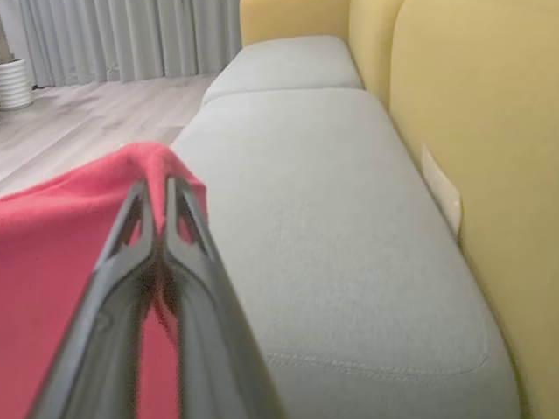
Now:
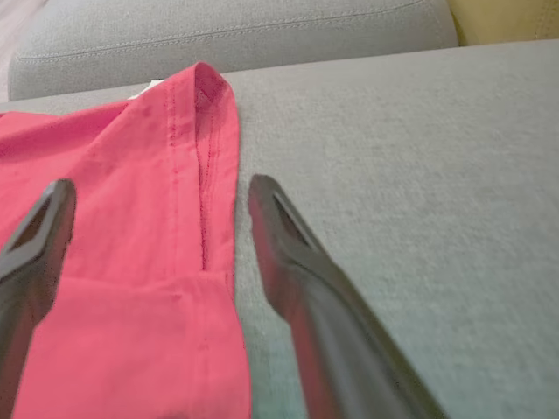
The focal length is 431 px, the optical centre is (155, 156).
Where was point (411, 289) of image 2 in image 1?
out of view
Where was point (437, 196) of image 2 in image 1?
out of view
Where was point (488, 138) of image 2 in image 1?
out of view
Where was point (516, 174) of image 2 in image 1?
out of view
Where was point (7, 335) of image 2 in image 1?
on the gripper
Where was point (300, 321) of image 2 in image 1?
on the gripper
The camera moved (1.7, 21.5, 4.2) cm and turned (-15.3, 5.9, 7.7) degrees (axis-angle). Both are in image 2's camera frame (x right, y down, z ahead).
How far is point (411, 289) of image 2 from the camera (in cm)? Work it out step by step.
Match in image 1: out of view, so can't triangulate
Depth ≈ 15.3 cm
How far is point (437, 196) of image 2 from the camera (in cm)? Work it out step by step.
Match in image 1: out of view, so can't triangulate
Depth ≈ 18.4 cm
